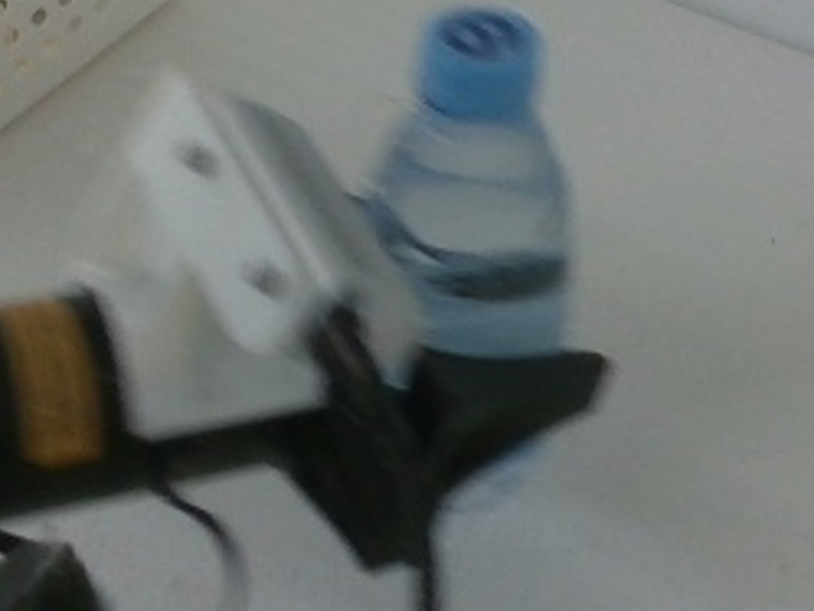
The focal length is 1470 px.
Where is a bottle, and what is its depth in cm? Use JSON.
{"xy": [472, 184], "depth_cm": 37.1}
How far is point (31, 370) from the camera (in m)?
0.338
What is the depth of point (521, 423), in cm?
40.0
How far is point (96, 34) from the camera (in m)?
0.654
